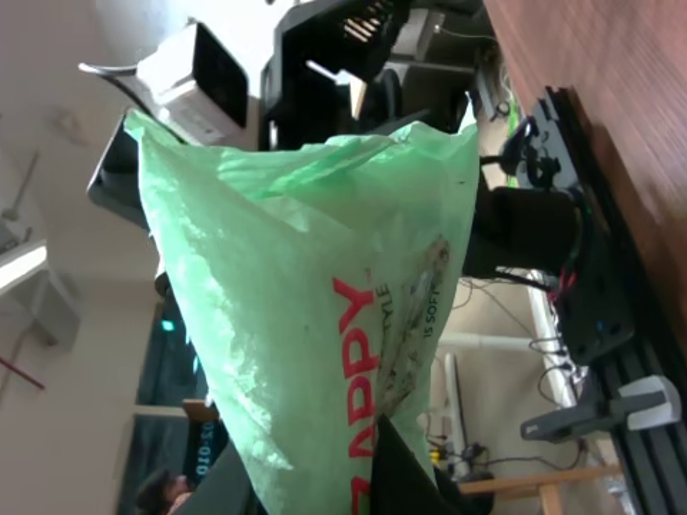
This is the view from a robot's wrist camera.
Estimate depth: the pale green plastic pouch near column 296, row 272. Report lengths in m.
0.065 meters or so.
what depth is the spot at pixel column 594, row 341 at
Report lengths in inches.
Its depth is about 12.8 inches.
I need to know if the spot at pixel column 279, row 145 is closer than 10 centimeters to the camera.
no
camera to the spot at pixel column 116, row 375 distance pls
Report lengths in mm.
That's 3695 millimeters.
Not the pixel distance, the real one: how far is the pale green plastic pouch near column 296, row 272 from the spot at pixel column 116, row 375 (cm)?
approx 418.6 centimeters
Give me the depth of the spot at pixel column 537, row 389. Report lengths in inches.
Roughly 67.7 inches from the viewpoint.
